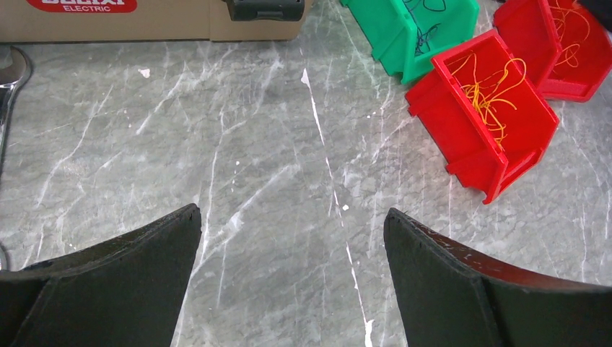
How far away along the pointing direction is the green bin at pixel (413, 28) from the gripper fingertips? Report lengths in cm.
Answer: 26.5
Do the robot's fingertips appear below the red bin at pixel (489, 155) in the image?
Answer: yes
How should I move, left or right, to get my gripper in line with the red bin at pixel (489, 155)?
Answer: right
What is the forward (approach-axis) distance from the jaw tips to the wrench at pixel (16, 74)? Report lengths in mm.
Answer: 169
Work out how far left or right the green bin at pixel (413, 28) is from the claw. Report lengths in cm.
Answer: right: 12.4
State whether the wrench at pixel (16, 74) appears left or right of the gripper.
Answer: left
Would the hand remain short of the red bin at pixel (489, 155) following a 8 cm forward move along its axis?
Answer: yes
